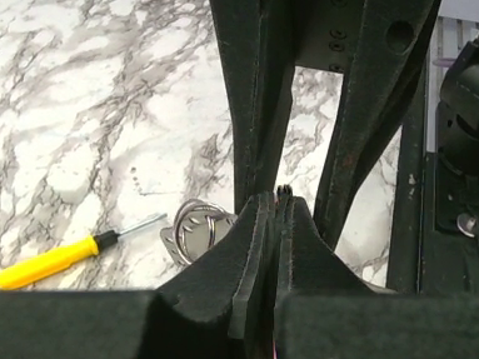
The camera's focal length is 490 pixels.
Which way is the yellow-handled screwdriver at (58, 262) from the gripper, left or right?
left
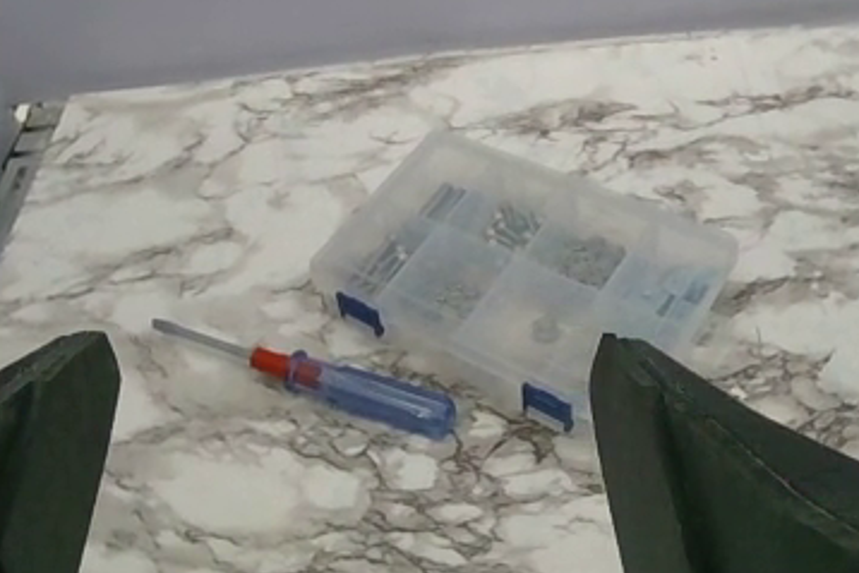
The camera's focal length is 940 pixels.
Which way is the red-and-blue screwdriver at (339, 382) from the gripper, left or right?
left
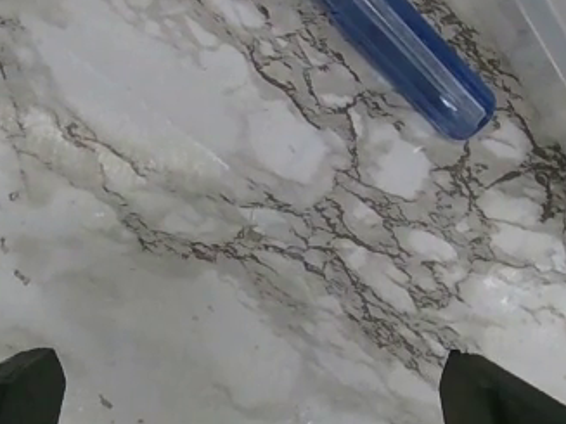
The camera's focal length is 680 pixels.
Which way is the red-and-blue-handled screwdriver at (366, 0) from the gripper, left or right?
right
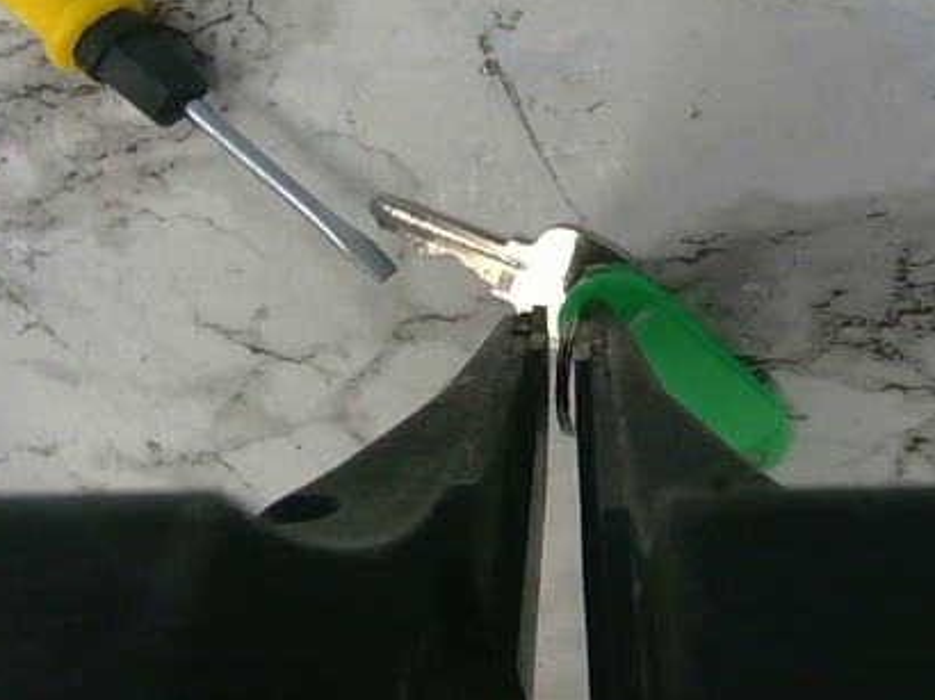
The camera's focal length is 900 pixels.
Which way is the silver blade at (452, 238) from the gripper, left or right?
left
